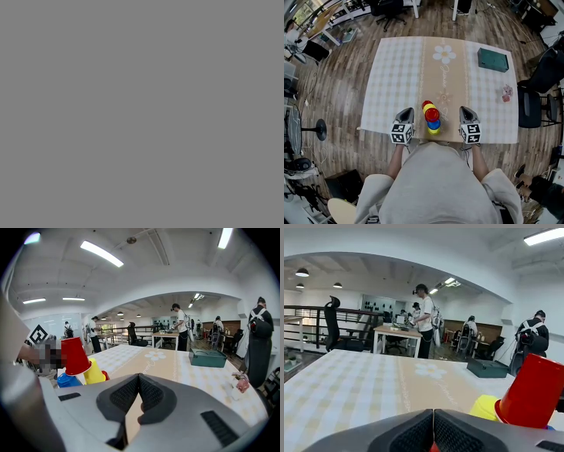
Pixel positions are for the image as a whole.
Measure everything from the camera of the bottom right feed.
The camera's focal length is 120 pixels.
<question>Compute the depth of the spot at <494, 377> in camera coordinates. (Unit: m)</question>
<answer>0.598 meters</answer>
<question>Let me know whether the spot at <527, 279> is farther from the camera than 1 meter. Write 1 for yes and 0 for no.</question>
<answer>1</answer>
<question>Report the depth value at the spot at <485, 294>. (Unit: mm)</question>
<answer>3872 millimeters</answer>
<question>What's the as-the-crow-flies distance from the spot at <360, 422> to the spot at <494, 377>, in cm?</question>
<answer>69.0 centimeters</answer>
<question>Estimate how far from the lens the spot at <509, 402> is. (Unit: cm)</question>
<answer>9.1 centimeters</answer>
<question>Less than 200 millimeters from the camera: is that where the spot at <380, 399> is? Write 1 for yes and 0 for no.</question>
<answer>0</answer>
